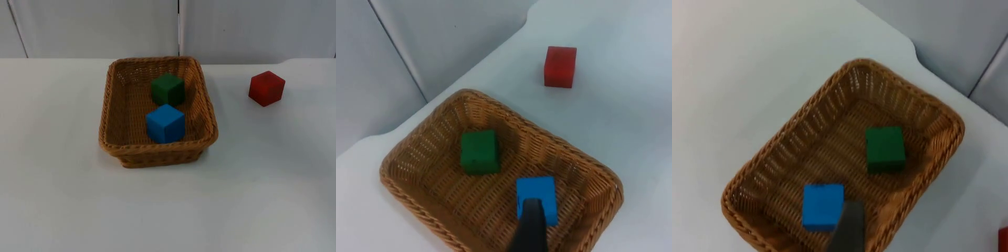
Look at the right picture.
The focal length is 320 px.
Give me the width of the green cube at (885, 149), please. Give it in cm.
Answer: approximately 4.9 centimeters
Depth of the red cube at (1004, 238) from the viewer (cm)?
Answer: approximately 39.9 centimeters
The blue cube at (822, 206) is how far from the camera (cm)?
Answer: approximately 38.5 centimeters
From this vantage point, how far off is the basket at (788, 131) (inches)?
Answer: approximately 16.8 inches
